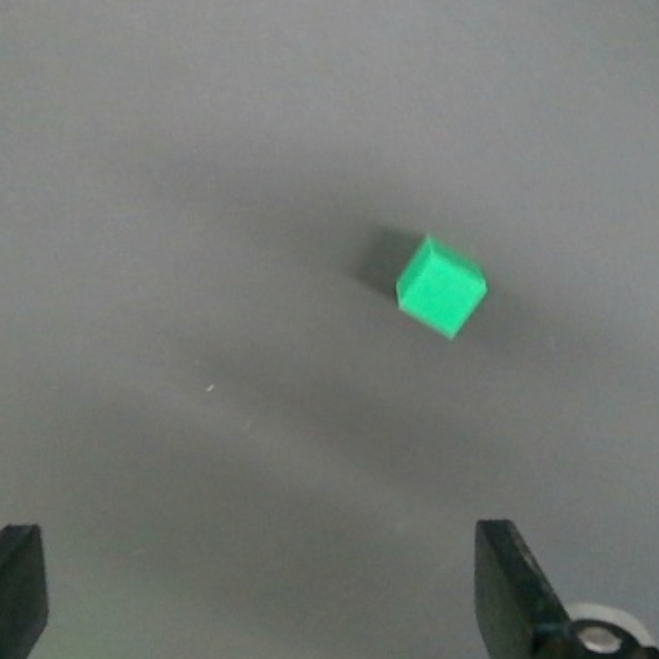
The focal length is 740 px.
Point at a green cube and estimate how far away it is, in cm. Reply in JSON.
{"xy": [440, 288], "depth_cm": 40.9}
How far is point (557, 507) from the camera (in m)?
0.484
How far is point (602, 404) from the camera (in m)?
0.457
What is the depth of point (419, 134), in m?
0.409
